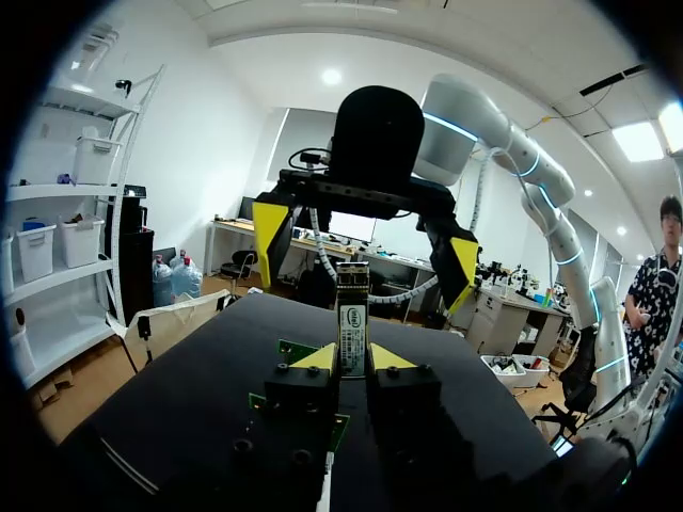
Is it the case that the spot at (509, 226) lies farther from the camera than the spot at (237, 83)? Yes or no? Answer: Yes
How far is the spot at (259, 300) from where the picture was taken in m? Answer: Around 0.60 metres
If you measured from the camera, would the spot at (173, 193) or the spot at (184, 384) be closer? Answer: The spot at (184, 384)
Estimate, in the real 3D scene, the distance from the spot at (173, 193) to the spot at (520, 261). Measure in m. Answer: Around 4.45 metres
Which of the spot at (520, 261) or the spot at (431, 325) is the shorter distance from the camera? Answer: The spot at (431, 325)
